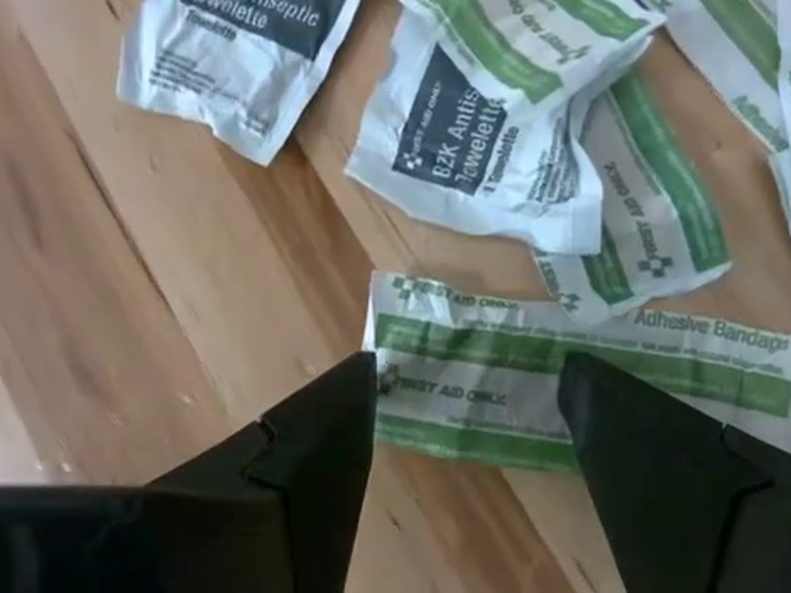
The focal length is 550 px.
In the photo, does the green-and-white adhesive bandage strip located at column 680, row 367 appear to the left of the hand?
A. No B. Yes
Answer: A
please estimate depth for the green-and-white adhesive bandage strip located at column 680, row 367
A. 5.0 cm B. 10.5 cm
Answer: B
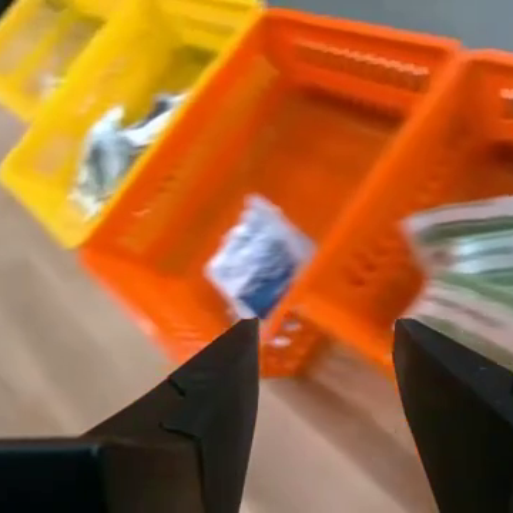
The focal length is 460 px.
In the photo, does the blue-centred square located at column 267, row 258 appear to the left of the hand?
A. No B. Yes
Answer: B
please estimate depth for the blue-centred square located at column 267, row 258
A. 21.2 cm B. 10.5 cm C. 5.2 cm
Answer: A
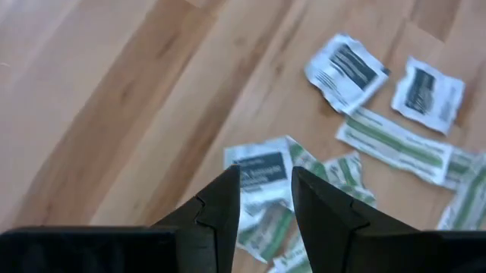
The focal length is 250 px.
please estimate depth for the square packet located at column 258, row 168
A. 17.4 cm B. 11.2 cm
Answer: A
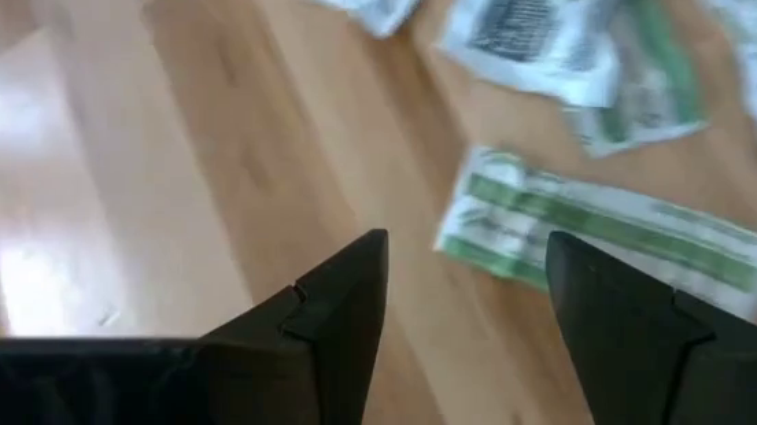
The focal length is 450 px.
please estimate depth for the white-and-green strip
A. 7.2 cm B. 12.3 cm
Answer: B
